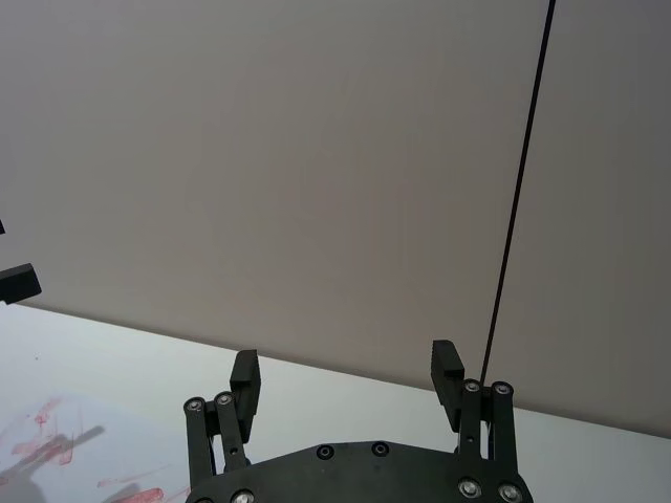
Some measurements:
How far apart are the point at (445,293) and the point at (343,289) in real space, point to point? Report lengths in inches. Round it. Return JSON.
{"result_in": 4}
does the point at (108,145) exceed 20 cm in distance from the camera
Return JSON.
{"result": true}
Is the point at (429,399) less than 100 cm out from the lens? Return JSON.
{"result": true}
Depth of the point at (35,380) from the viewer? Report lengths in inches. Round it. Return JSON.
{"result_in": 18}
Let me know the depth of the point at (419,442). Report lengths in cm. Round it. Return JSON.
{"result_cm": 40}
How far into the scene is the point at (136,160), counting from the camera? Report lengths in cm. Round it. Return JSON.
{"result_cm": 46}
